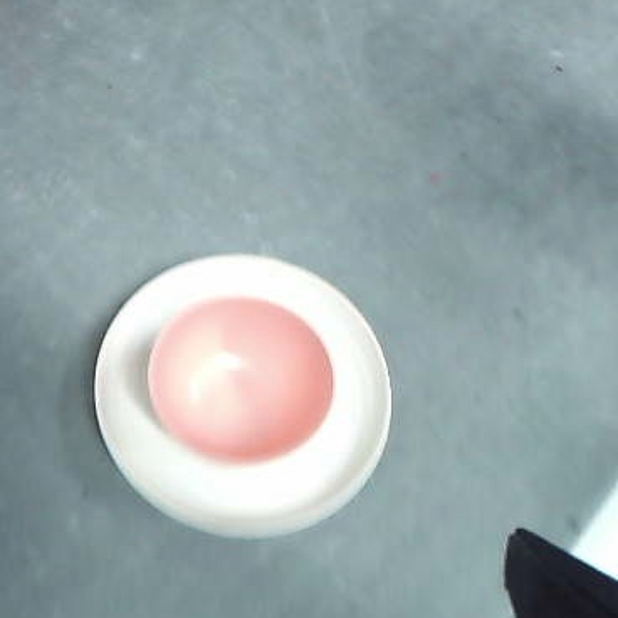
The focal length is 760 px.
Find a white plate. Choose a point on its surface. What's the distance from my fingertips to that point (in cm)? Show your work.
Where the fingertips would meet: pixel (233, 555), depth ≈ 12.3 cm
White plate: pixel (279, 496), depth ≈ 50.2 cm
Ahead = object depth − fingertip depth = 50.2 − 12.3 = 37.9 cm
Right of the fingertips ≈ 3.3 cm
Down from the fingertips ≈ 5.2 cm
Distance = √(ahead² + right² + down²) = √(37.9² + 3.3² + 5.2²) = 38.4 cm
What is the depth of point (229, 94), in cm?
63.7
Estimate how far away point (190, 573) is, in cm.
48.4
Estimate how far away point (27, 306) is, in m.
0.547
